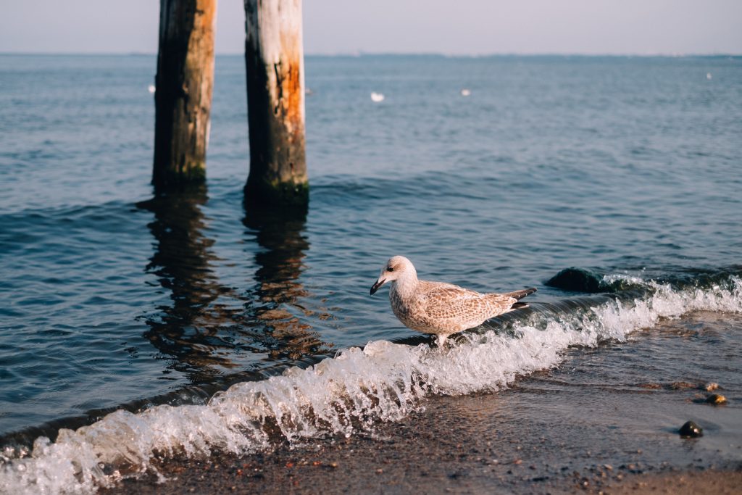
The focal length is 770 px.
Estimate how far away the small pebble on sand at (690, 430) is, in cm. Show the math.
Endpoints: (677, 430), (703, 430)
Real size: about 17.3 cm
Size in pixels = 703 - 677 = 26 px
Depth = focal length * real size / size in pixels = 770 * 17.3 / 26 = 512.3 cm
